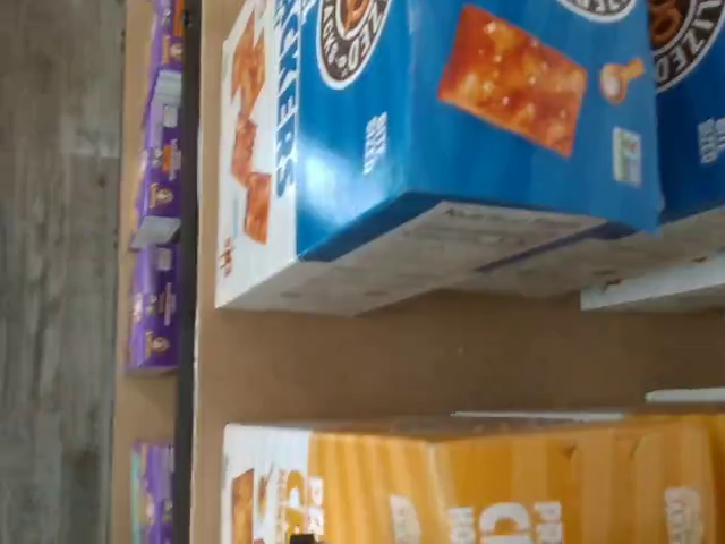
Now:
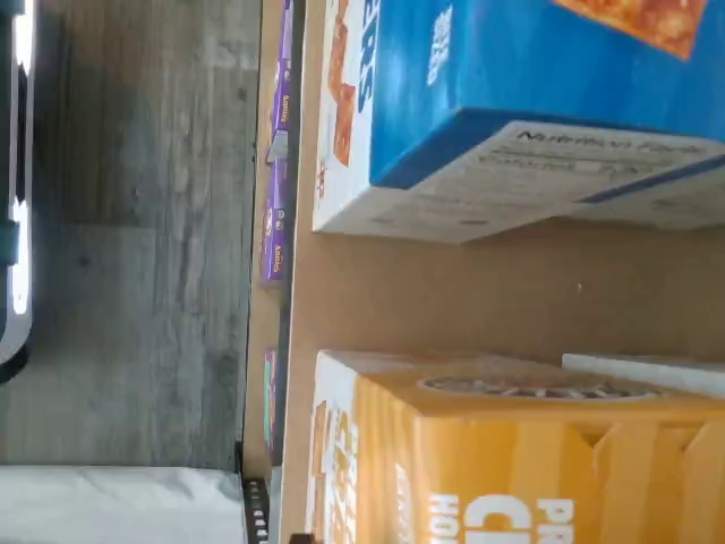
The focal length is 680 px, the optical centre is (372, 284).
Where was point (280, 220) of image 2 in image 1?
[152, 305]
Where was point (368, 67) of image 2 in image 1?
[288, 158]
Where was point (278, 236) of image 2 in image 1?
[149, 321]
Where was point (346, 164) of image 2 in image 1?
[262, 242]
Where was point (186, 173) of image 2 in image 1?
[40, 263]
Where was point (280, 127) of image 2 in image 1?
[149, 213]
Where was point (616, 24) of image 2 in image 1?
[518, 130]
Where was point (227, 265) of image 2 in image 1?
[86, 356]
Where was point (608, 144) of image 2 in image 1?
[510, 220]
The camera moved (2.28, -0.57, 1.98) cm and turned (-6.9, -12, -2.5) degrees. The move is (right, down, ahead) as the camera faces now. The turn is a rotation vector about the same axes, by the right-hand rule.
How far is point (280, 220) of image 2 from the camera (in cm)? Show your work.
Same point in image 1: (152, 305)
Lens distortion: small
Without the rotation = (152, 305) rotated by (6.9, 12, 2.5) degrees = (302, 217)
Shift in x = 302 − 280 = 22 px
Pixels from centre = 302 − 372 = -70 px
Depth = (focal length × move right − pixels from centre × move ahead) / shift = (680 × 2.28 − (-70) × 1.98) / 22 = (1550.4 − (-138.6)) / 22 = 1689 / 22 = 76.8 cm
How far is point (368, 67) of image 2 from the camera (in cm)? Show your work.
Same point in image 1: (288, 158)
Lens distortion: small
Without the rotation = (288, 158) rotated by (6.9, 12, 2.5) degrees = (438, 71)
Shift in x = 438 − 368 = 70 px
Pixels from centre = 438 − 372 = 66 px
Depth = (focal length × move right − pixels from centre × move ahead) / shift = (680 × 2.28 − 66 × 1.98) / 70 = (1550.4 − 130.68) / 70 = 1419.72 / 70 = 20.3 cm
